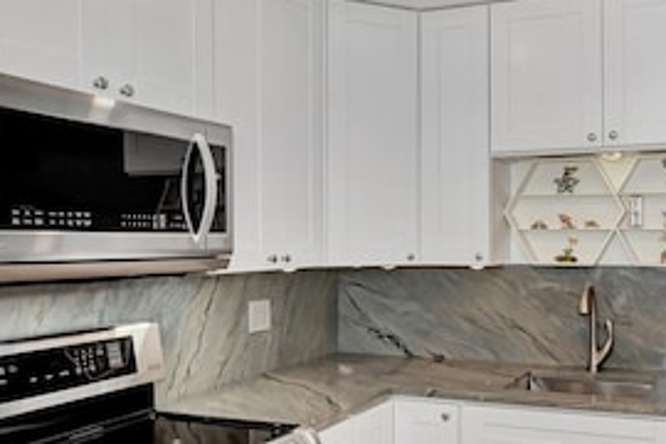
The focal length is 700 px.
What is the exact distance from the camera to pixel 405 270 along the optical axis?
3.28m

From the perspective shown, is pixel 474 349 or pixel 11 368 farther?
pixel 474 349

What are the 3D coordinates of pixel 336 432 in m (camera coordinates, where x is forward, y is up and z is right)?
(2.30, -0.69, 0.03)

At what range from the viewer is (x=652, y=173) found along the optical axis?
9.01 ft

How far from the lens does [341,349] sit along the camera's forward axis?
3417 millimetres

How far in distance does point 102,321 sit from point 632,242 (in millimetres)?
2016

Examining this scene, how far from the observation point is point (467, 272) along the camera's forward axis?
10.3 feet

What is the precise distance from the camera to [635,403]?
7.06ft

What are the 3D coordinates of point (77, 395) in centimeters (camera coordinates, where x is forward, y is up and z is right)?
(210, -48, -67)

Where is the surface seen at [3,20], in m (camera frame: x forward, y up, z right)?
(1.75, 0.44, -0.70)

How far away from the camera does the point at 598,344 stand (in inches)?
110

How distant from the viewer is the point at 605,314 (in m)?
2.81

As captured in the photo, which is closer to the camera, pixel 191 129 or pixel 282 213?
pixel 191 129

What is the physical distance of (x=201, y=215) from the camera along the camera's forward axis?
6.96ft

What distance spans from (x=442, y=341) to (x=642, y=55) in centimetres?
153

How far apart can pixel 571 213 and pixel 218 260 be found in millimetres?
1548

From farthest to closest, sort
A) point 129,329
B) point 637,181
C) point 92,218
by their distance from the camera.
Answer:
point 637,181 → point 129,329 → point 92,218

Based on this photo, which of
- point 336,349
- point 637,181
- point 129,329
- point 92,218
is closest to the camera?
point 92,218

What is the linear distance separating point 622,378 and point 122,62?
2.06 metres

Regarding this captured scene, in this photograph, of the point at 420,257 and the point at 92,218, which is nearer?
the point at 92,218

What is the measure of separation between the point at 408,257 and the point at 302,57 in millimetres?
899

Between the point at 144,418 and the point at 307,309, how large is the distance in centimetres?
105

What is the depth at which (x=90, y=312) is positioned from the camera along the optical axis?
2.26 metres
